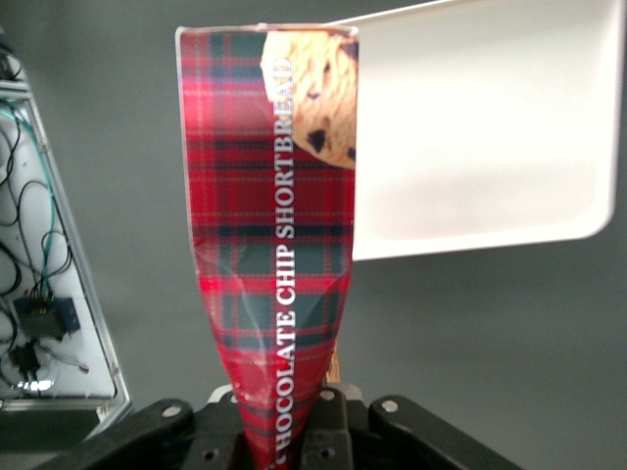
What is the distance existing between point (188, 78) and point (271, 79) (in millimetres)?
18

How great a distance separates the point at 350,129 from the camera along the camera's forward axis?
0.083m

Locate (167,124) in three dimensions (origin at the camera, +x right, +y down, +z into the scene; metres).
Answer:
(-0.186, -0.144, 0.472)

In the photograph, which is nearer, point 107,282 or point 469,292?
point 469,292

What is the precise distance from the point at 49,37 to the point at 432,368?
643mm

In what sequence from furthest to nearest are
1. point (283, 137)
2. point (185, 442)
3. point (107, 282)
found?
point (107, 282), point (185, 442), point (283, 137)

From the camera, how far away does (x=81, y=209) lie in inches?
20.71

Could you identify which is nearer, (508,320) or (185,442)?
(185,442)

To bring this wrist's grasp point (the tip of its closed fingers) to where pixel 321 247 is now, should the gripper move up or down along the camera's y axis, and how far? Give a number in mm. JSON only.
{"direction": "up", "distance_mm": 51}

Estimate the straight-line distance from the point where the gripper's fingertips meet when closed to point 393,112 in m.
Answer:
0.342

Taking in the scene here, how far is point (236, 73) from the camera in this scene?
8.1cm

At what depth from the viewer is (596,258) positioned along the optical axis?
439 mm

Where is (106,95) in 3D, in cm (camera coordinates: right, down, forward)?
(-26.3, -18.1, 47.3)

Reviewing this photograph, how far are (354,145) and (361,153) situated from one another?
1.224 ft

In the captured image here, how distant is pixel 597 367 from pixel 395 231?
1.014ft

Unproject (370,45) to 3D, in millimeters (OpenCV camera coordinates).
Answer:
(59, -211, 410)

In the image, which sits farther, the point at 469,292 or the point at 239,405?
the point at 469,292

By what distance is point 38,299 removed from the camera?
584 millimetres

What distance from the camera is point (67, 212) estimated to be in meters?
0.531

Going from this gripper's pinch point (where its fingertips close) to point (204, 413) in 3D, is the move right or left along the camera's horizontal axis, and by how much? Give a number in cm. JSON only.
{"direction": "left", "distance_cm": 2.2}

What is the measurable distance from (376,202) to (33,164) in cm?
46.6

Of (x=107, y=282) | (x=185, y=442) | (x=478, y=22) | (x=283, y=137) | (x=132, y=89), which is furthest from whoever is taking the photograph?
(x=107, y=282)

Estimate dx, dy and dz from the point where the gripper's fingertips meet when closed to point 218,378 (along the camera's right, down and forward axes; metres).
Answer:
(-0.136, 0.158, 0.412)

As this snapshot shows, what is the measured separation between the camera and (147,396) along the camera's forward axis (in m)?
0.608

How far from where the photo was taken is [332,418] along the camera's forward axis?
0.329ft

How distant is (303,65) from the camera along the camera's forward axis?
3.18 inches

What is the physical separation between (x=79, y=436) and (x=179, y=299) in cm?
35.5
